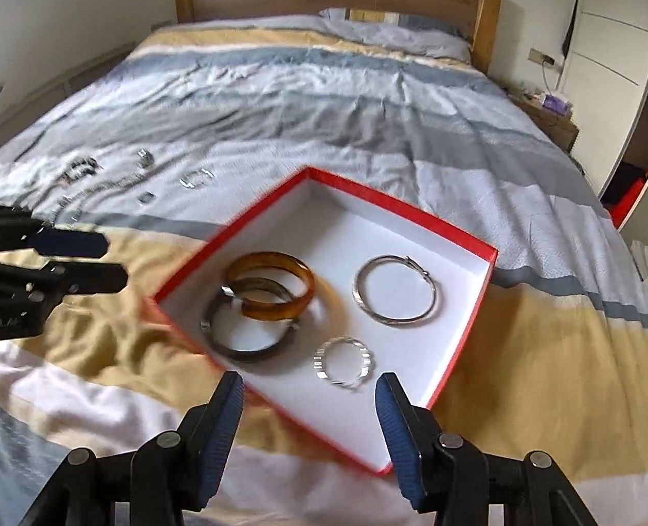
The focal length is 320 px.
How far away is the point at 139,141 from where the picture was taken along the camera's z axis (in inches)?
17.84

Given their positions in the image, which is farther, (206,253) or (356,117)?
(356,117)

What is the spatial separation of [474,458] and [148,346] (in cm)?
23.1

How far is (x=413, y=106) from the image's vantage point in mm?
579

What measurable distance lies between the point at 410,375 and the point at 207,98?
25.81 inches

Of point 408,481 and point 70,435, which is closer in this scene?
point 408,481

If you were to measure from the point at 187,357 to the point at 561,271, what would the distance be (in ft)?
1.181

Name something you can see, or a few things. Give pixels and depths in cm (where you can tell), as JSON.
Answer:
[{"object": "red box", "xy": [466, 318]}, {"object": "nightstand", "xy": [554, 118], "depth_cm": 117.6}, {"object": "amber bangle", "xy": [271, 289]}, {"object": "small twisted silver bracelet", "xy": [344, 361]}, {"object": "large silver bangle", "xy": [395, 289]}, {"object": "dark bangle", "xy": [250, 334]}]

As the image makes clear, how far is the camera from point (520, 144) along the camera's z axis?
49.4 cm

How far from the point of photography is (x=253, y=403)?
188 mm

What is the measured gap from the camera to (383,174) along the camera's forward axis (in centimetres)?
36.5

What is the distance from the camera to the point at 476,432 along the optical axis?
0.173m

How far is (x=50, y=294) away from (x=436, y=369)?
0.246 m

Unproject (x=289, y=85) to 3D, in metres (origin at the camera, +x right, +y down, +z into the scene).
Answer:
(-0.073, -0.415, 0.648)

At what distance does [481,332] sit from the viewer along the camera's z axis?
223 mm

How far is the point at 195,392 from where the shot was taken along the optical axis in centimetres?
19.0

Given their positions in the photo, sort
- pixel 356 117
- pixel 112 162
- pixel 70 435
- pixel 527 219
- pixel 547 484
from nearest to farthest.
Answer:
pixel 547 484
pixel 70 435
pixel 527 219
pixel 112 162
pixel 356 117

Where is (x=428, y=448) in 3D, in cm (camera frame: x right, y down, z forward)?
(2.8, 4.8, 7.0)
